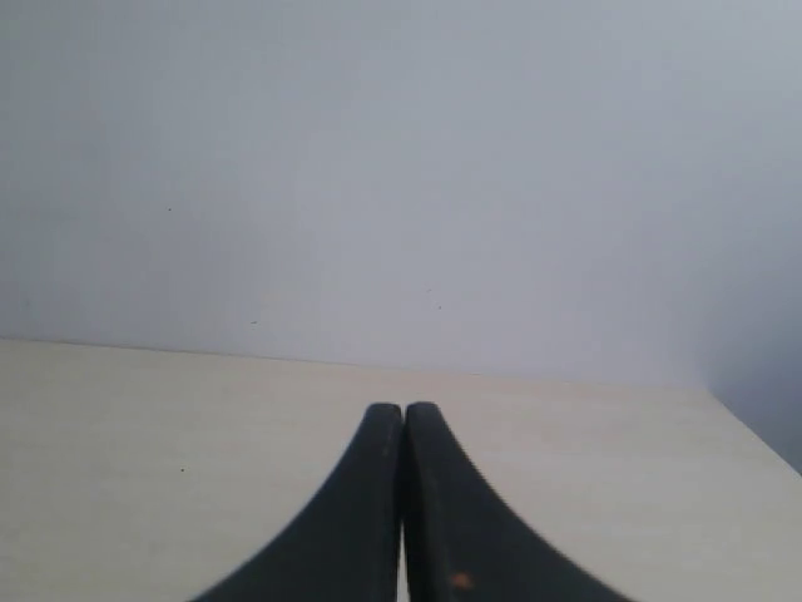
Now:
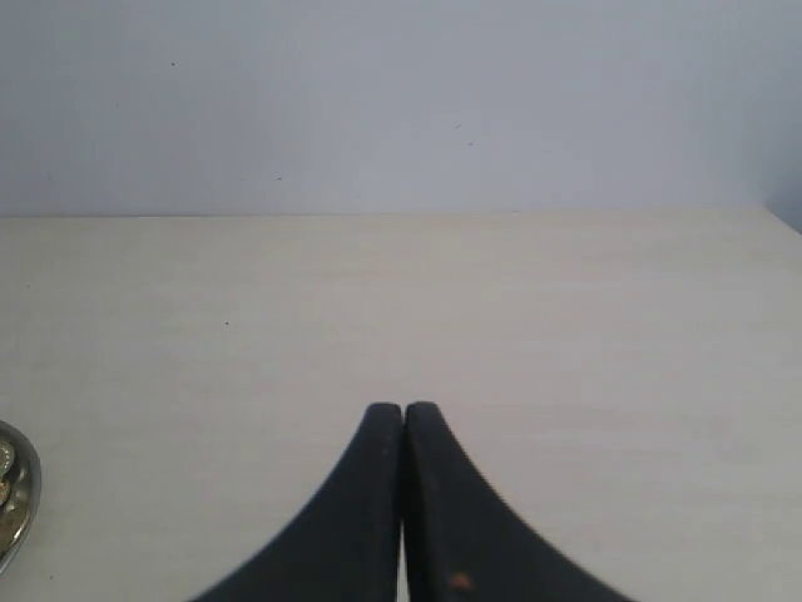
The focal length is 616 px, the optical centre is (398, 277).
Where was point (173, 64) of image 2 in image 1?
[169, 210]
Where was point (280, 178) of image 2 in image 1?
[253, 322]
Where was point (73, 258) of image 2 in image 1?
[33, 385]
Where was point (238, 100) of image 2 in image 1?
[225, 248]
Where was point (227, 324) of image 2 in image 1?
[181, 471]
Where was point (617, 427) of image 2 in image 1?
out of view
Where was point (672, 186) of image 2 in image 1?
[623, 366]
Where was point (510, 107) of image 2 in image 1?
[477, 279]
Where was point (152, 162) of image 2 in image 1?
[131, 295]
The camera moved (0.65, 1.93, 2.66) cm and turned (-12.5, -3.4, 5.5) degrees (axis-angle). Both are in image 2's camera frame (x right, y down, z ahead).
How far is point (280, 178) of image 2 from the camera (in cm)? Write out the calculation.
Same point in image 1: (253, 322)
Lens distortion: small
Corrected for the turn = (253, 322) rotated by (12.5, 3.4, -5.5) degrees = (289, 199)
Disparity in y = 199 - 178 = 21 px
Pixels from centre = 199 - 277 = -78 px
Depth = (focal length · move down - pixels from centre · move ahead) / disparity = (616 · 1.93 - (-78) · 2.66) / 21 = (1188.88 - (-207.48)) / 21 = 1396.36 / 21 = 66.5 cm
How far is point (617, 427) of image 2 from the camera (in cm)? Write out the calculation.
Same point in image 1: out of view, so can't triangulate
Estimated depth ≈ 39.5 cm
